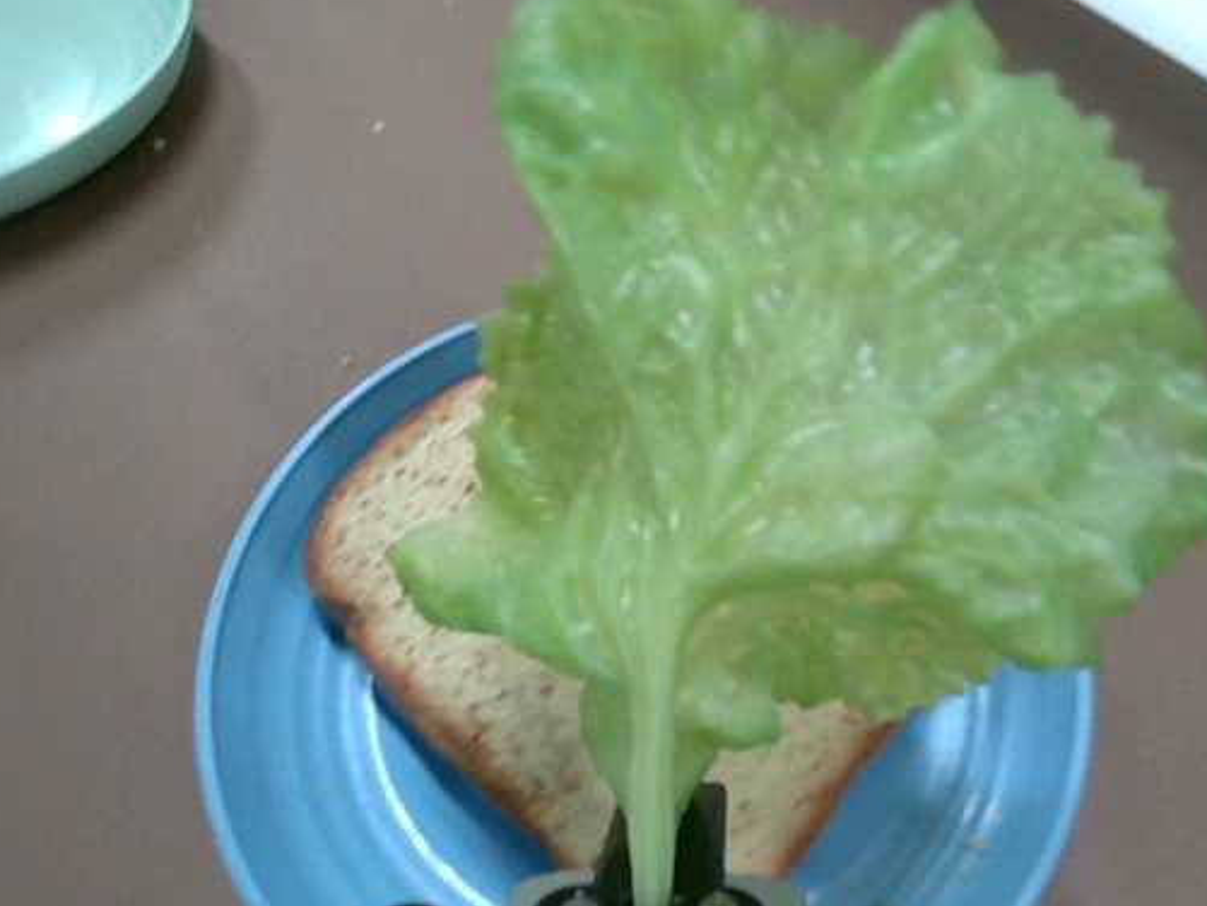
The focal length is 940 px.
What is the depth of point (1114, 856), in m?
0.216
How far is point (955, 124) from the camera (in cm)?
10.9
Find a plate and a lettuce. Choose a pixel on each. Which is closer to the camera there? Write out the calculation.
Plate: at (338, 815), depth ≈ 19.2 cm
Lettuce: at (858, 415), depth ≈ 11.6 cm
Depths: 11.6 < 19.2
Closer: lettuce
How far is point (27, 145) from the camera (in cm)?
30.4
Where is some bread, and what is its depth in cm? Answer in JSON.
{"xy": [495, 712], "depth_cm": 19.6}
